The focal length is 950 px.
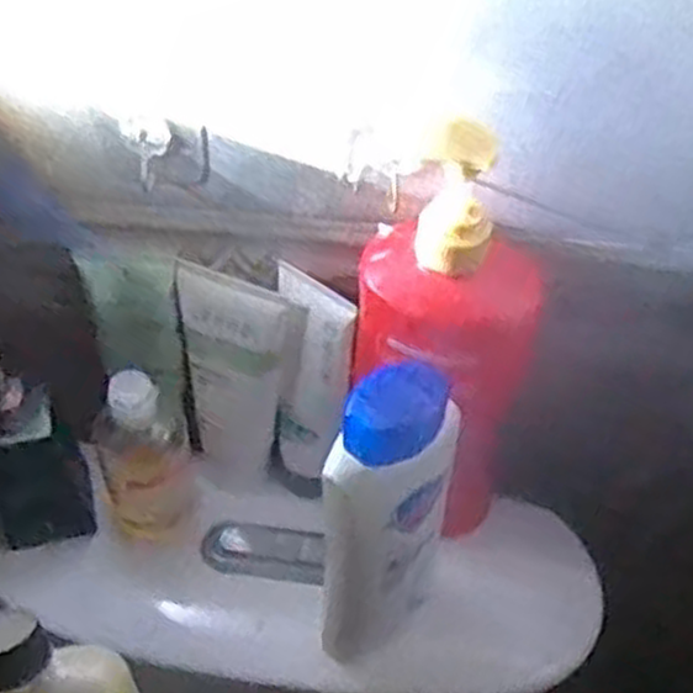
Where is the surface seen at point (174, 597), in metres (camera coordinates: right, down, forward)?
(-0.115, 0.168, 0.621)

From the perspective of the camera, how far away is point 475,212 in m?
0.472

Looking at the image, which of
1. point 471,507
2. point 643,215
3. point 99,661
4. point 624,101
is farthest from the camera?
point 471,507

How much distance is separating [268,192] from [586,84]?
0.554ft

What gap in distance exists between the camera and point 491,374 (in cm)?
52.5

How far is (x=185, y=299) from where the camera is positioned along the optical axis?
58.1 centimetres

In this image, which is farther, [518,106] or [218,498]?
[218,498]

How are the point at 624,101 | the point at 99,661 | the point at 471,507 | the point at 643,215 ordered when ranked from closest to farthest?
the point at 99,661
the point at 624,101
the point at 643,215
the point at 471,507

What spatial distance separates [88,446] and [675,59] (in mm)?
397

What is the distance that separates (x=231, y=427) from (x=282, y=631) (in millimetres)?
139

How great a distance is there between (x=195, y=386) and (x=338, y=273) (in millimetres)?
123

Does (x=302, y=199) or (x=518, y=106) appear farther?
(x=302, y=199)

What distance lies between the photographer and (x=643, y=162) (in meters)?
0.493

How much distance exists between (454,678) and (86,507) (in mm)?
265

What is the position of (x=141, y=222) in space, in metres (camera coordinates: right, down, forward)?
(-0.114, -0.067, 0.541)

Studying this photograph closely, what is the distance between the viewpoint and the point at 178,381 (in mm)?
615

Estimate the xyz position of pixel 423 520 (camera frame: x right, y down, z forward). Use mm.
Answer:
(40, 91, 492)

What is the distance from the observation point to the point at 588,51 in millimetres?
452

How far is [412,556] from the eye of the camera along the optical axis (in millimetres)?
504

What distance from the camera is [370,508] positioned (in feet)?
1.521

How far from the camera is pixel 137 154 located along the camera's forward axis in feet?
1.660

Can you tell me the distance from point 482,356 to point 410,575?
12.5cm

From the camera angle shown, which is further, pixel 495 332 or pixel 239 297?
pixel 239 297
